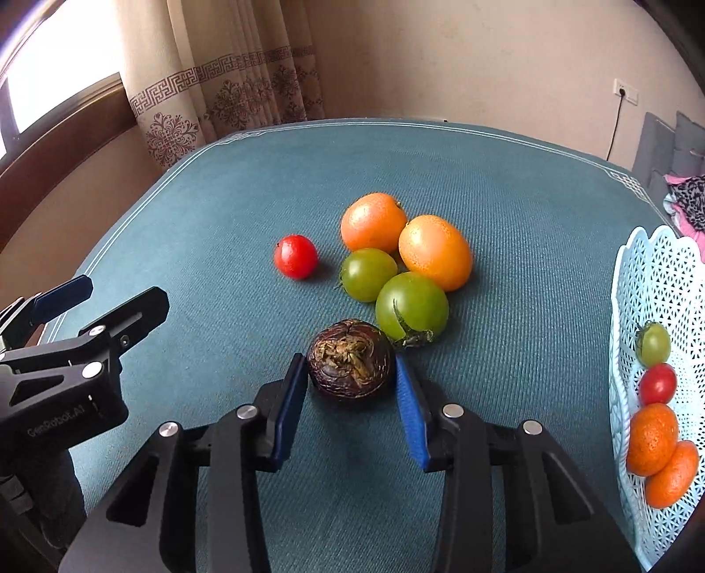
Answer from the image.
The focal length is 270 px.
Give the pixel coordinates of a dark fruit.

(350, 359)

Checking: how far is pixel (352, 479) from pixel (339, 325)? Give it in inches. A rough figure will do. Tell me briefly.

A string stretched from pixel (352, 479) to pixel (339, 325) would measure 3 in.

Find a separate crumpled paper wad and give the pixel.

The camera can't see the separate crumpled paper wad from here.

